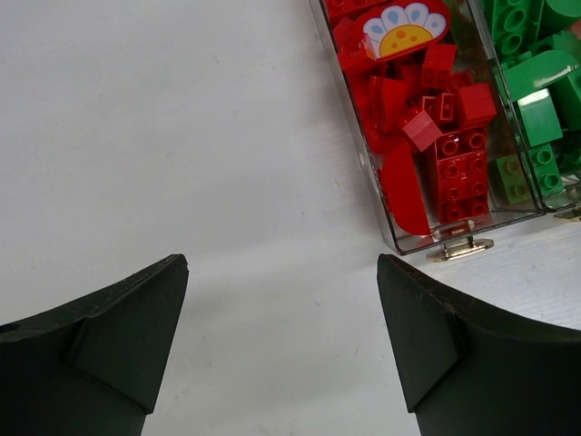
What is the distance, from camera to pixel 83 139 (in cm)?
29.1

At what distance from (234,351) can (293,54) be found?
0.764ft

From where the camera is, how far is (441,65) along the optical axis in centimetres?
20.5

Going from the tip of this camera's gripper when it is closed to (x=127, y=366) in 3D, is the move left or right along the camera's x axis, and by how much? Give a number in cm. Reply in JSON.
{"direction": "left", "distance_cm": 4.0}

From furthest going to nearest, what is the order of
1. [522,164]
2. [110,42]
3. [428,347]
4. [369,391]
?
[110,42], [369,391], [522,164], [428,347]

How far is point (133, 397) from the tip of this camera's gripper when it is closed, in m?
0.071

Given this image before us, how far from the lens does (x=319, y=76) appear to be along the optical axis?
0.264 m

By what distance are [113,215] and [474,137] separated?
0.892ft

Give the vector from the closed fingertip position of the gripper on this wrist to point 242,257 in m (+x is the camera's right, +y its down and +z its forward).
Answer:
(-0.033, 0.010, 0.125)

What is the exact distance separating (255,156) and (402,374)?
19.6cm

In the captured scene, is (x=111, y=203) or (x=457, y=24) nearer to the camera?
(x=457, y=24)

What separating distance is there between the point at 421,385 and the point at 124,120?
11.21 inches

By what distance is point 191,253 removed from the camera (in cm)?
28.0

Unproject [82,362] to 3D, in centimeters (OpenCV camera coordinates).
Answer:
(-4.7, 3.1, 7.8)

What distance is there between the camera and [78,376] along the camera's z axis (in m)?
0.077

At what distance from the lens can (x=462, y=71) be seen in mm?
220

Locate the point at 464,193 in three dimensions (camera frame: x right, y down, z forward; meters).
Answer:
(0.111, -0.020, 0.229)

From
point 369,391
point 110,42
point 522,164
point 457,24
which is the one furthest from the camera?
point 110,42

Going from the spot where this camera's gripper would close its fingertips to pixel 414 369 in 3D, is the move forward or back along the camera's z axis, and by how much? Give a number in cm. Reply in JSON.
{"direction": "back", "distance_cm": 4.5}

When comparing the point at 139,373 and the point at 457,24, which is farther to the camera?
the point at 457,24

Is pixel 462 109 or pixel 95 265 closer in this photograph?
pixel 462 109

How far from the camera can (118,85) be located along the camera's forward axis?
11.25 inches

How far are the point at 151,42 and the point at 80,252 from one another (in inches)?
7.14

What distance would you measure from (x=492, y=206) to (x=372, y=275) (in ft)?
0.308

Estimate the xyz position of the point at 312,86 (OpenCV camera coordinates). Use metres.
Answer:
(0.015, -0.102, 0.265)

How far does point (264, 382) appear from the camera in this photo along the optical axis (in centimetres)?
27.5

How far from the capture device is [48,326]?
0.076 meters
